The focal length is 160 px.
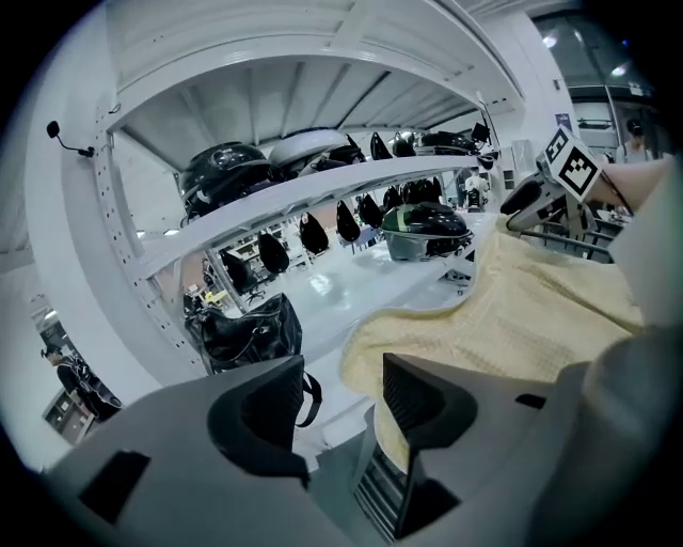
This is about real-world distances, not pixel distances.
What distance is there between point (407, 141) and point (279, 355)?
1.631 meters

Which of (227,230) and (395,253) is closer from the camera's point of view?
(227,230)

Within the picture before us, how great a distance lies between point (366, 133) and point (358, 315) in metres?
1.233

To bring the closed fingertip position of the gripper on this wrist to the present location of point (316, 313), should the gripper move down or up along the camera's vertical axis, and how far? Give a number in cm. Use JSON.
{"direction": "down", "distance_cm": 9.6}

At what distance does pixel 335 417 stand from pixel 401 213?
979 millimetres

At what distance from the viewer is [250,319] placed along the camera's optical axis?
324mm

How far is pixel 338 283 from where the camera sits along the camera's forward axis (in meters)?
0.795

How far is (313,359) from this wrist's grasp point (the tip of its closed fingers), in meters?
0.418

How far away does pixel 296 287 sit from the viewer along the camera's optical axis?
0.941 metres

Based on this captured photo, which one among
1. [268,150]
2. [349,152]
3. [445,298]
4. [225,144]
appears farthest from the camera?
[445,298]

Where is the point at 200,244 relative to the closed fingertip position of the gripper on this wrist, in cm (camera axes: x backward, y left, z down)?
(-17.0, 31.2, -12.2)

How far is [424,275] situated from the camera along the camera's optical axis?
610mm

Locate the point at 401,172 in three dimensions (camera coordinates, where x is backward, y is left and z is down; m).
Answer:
(-0.438, -0.190, -0.325)

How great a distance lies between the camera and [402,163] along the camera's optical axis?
0.433 meters

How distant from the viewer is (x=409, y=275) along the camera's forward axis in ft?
2.127

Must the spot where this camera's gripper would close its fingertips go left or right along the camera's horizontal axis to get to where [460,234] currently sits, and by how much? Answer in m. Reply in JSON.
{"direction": "right", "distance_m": 0.547}

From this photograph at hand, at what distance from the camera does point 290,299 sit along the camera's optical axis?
82.1 centimetres

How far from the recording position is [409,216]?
683 mm

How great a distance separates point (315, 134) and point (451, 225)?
2.195 ft

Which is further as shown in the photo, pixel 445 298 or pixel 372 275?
pixel 445 298

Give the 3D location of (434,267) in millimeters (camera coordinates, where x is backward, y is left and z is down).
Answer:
(-624, -395, -35)

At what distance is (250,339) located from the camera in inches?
12.78

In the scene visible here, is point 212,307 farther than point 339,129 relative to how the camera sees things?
No

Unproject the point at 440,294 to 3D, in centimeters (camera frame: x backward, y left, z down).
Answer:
(-100.4, -68.0, 12.6)

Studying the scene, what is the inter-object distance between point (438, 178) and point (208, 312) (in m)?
1.919

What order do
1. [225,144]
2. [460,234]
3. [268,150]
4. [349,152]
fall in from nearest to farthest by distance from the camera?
1. [225,144]
2. [349,152]
3. [460,234]
4. [268,150]

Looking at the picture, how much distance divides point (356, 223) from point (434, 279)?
2.144ft
